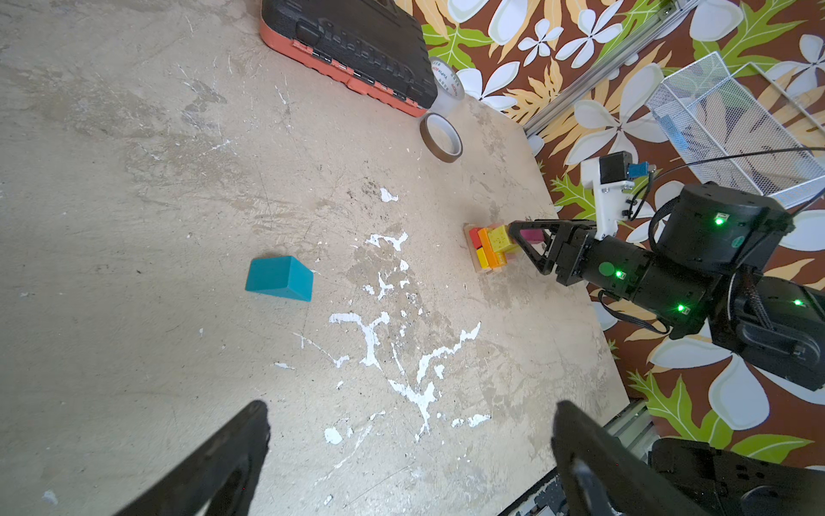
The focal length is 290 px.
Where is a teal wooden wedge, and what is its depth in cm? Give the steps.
Pixel: (278, 277)
Endpoints: (277, 296), (284, 256)
Span in pixels = sqrt((284 - 277)^2 + (296 - 256)^2) = 41 px
Actual span: about 3.5 cm
Depth = focal length * actual span / span in pixels = 290 * 3.5 / 41 = 24.8 cm
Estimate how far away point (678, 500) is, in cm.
5.9
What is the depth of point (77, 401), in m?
0.18
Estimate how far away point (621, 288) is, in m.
0.32
